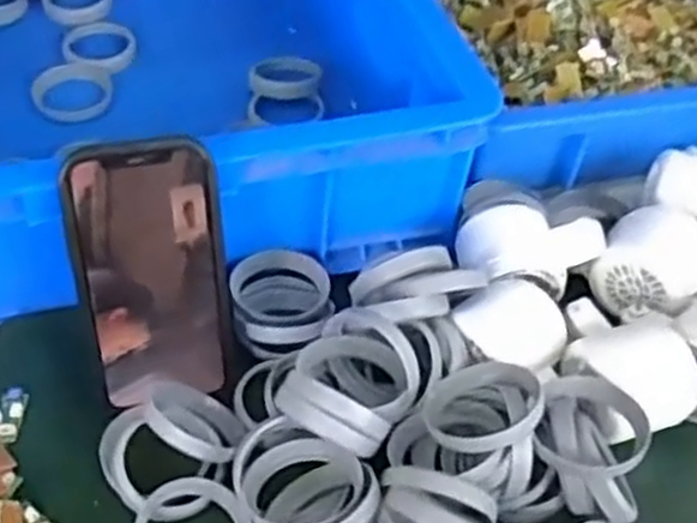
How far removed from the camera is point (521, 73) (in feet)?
2.26

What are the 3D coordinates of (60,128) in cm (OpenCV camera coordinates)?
(-21.3, -9.8, 66.0)

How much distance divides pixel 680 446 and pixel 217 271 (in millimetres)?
307

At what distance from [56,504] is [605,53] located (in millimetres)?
492

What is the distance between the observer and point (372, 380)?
1.645 ft

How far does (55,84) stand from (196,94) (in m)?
0.11

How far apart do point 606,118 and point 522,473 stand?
0.26 meters

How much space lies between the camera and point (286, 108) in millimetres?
696

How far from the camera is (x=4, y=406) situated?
48.8 centimetres

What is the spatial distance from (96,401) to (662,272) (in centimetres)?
33.2

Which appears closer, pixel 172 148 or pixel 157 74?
pixel 172 148

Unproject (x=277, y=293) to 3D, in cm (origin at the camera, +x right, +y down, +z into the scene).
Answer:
(-4.4, 2.0, 55.6)

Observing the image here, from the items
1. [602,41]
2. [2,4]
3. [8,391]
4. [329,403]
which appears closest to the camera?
[329,403]

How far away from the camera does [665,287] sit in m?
0.54

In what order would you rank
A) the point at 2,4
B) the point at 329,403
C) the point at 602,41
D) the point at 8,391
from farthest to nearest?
1. the point at 2,4
2. the point at 602,41
3. the point at 8,391
4. the point at 329,403

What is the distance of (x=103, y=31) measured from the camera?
75.1 centimetres

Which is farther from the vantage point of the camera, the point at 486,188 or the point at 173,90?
the point at 173,90

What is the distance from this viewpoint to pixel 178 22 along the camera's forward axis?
775 mm

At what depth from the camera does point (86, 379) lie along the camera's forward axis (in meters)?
0.50

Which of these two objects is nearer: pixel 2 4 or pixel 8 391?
pixel 8 391

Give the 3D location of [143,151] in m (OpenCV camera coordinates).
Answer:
(-0.102, -0.054, 0.445)

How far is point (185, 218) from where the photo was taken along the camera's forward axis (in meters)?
0.46

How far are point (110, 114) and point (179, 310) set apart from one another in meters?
0.25
